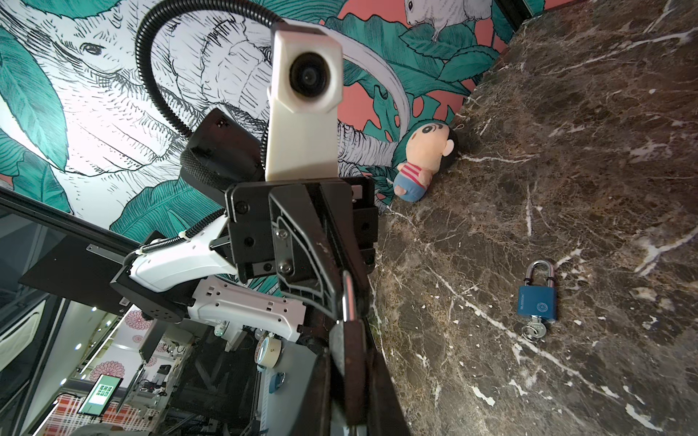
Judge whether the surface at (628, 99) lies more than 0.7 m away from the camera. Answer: No.
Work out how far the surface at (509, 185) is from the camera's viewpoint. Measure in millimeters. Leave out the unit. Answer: 409
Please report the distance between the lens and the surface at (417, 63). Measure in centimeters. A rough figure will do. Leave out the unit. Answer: 61
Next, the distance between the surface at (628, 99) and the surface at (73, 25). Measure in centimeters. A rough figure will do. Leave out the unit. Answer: 92
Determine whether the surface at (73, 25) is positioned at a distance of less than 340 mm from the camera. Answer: No.
